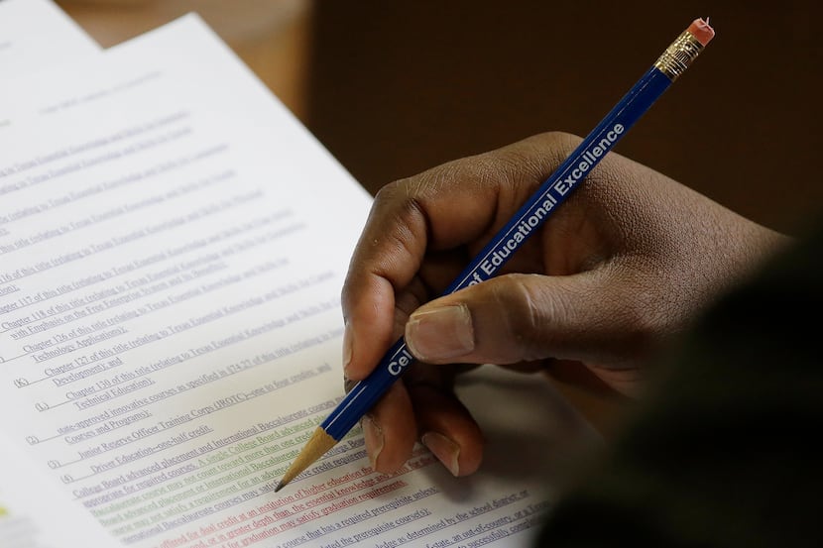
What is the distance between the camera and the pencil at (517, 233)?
47.6 centimetres
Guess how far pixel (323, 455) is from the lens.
47.0 centimetres
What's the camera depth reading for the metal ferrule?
46.4 centimetres
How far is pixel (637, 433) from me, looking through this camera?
29.7 centimetres
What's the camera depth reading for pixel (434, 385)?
49.6 centimetres
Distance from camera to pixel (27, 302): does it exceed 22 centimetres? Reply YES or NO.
YES
